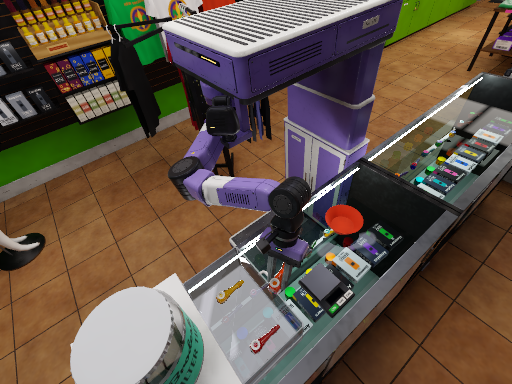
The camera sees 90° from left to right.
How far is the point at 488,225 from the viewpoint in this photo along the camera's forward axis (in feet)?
6.648

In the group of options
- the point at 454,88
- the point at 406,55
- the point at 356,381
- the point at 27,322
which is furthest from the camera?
the point at 406,55

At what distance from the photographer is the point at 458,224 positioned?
173.5 cm

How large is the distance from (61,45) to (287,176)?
2214 mm

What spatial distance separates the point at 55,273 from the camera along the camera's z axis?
2.109 metres

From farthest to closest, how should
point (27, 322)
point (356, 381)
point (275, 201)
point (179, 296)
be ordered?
point (27, 322)
point (356, 381)
point (179, 296)
point (275, 201)

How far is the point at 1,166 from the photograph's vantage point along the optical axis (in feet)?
8.638

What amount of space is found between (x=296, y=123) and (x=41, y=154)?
2849mm

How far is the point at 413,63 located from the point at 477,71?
0.855 meters

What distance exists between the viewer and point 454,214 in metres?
1.004

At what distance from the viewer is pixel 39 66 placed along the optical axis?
2.397m

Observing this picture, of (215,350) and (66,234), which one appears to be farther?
(66,234)

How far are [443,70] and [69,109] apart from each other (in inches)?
197.80

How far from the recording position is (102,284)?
6.562 ft

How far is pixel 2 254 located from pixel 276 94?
3.621 m

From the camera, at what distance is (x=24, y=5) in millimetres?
2055

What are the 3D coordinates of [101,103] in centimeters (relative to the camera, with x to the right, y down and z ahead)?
(-156.9, -89.9, 262.0)

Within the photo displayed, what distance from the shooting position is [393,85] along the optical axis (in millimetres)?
3718

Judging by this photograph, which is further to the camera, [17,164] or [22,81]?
[17,164]

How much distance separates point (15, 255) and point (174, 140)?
6.282ft

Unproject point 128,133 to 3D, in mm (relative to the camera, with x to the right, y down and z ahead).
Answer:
(-1595, -732, 3227)

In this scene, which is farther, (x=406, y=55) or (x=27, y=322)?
(x=406, y=55)

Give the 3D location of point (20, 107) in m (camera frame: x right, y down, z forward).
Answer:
(-2.068, -0.742, 2.266)
